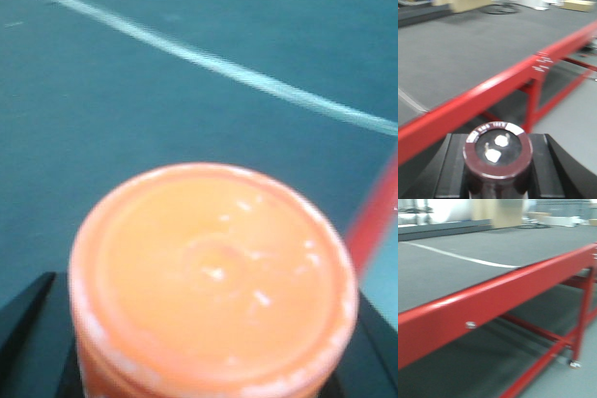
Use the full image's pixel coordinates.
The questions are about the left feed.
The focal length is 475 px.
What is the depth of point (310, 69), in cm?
72.4
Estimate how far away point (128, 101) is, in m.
0.68
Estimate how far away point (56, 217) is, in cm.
53.9
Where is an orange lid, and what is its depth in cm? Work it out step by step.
Location: (212, 275)
Edge pixels: (69, 290), (357, 290)
Apparent span = 357 − 69 = 288 px
Real span ≈ 5.0 cm
Depth = focal length × real span / apparent span = 475 × 5.0 / 288 = 8.2 cm
